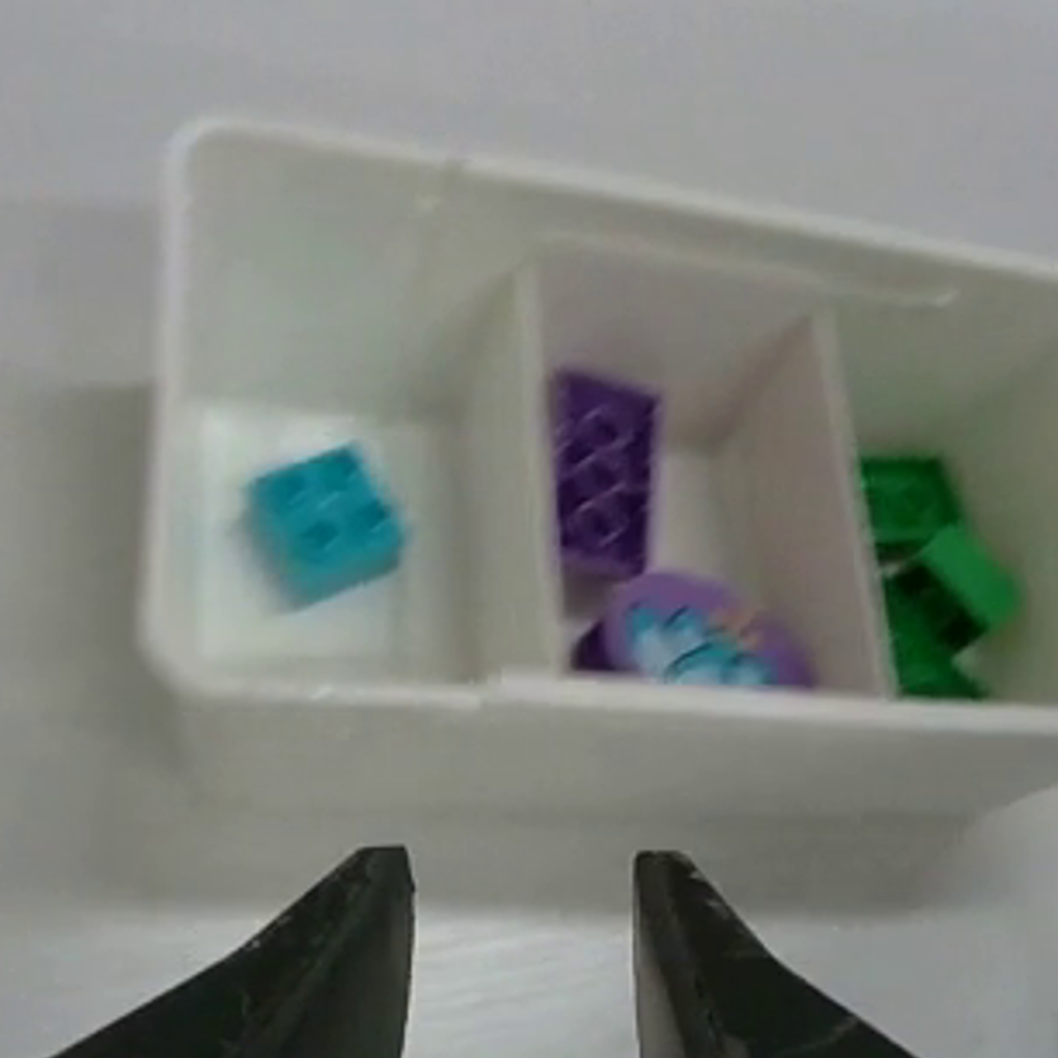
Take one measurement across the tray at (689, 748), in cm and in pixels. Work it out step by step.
Actual size ≈ 16.0 cm
Edges: (688, 820), (724, 202)
Apparent size = √((724 − 688)² + (820 − 202)²) = 619 px
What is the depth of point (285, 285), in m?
0.345
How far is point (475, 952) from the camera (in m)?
0.348
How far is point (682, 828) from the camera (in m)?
0.380
